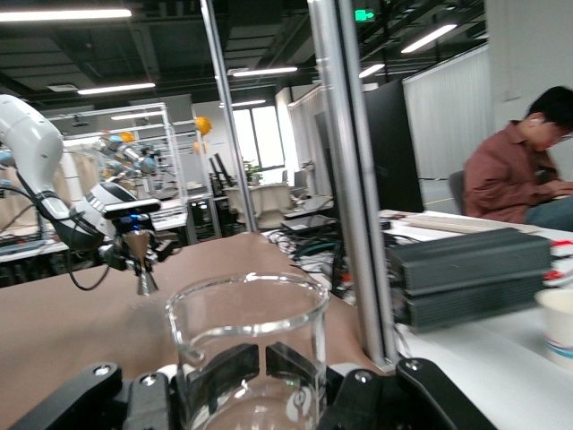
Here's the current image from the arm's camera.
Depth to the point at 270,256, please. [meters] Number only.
1.162
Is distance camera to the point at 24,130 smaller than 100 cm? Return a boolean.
True
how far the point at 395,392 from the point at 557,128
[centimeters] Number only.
184.1
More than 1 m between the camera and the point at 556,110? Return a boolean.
True
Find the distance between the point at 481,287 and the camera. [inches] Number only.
22.7
